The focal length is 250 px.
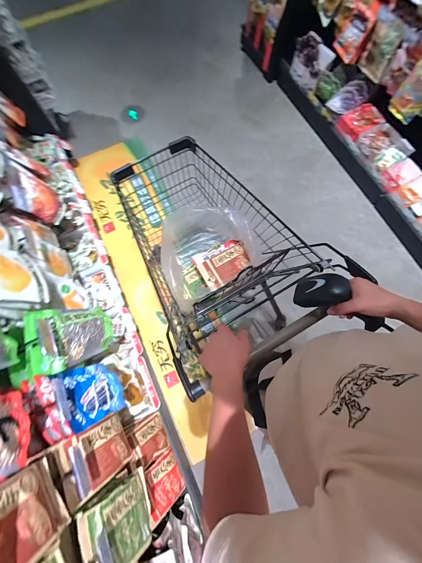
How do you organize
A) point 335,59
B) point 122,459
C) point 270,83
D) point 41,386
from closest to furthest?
point 41,386 → point 122,459 → point 335,59 → point 270,83

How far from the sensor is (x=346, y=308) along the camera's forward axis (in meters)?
0.456

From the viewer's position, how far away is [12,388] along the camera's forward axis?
63.0 centimetres

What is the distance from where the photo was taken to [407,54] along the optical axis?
3.866ft

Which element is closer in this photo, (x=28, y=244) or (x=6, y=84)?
(x=28, y=244)

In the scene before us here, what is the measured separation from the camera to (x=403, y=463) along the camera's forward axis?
0.113 m

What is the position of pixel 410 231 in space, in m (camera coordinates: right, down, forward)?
(1.125, -0.284, 1.409)

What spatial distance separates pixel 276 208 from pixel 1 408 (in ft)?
5.177

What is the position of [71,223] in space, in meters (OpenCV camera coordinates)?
(-0.760, -0.315, 1.359)

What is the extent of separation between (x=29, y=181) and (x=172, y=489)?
1.350 meters

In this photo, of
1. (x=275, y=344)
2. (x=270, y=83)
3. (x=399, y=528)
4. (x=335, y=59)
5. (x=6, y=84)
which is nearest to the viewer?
(x=399, y=528)

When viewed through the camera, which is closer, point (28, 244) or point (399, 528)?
point (399, 528)

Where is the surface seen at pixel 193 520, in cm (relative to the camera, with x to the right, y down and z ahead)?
(-7.1, 94.2, 98.2)

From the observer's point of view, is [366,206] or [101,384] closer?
[101,384]

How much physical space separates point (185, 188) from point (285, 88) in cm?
133.6

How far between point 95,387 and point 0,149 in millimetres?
951

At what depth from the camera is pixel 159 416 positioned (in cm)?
110.7

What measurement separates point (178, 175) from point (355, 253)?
1.211 meters

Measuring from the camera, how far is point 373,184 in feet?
4.830

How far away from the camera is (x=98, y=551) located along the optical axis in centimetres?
53.3

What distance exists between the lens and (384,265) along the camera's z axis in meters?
1.516

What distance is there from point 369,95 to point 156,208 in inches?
67.38

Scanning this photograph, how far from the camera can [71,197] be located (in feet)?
4.546
